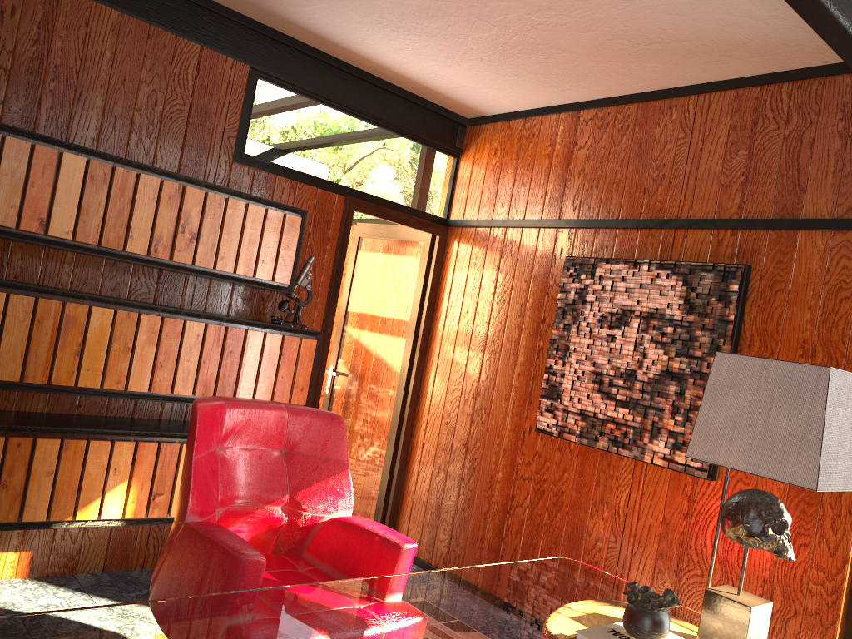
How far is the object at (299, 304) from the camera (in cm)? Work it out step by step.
Opposite edges: (311, 255), (298, 327)
Physical size ≈ 35.2 cm
Size in the image = √((311 - 298)² + (327 - 255)²) = 73 px
Focal length ≈ 740 px
Depth = focal length · physical size / size in the image = 740 · 35.2 / 73 = 356.8 cm
